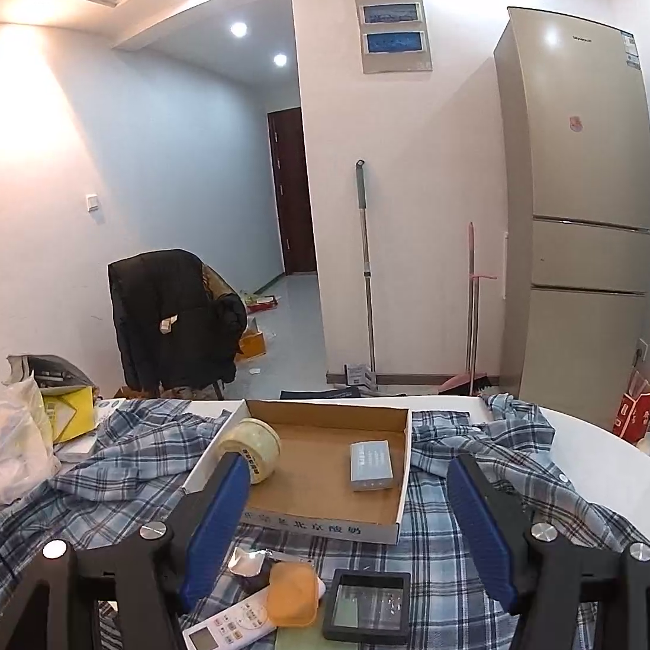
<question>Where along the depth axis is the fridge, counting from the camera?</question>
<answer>38.5 inches</answer>
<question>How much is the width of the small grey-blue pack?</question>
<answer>1.9 inches</answer>
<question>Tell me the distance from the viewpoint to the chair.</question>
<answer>58.2 inches</answer>
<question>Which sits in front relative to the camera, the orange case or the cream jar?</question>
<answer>The orange case</answer>
